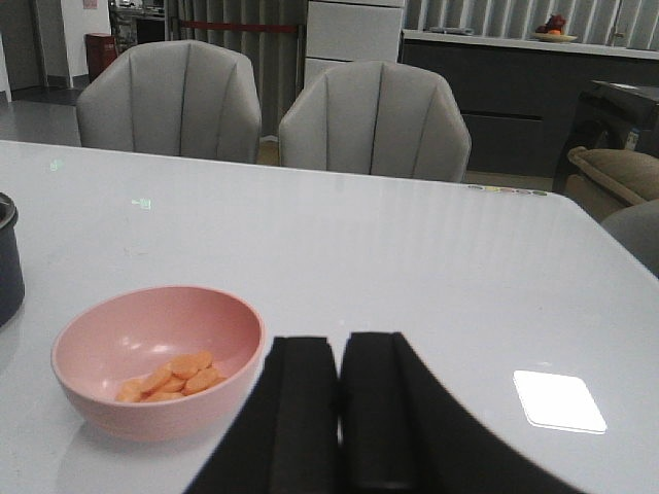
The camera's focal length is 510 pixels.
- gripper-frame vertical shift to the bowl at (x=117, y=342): down 12.5 cm
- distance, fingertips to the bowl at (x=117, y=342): 28.7 cm
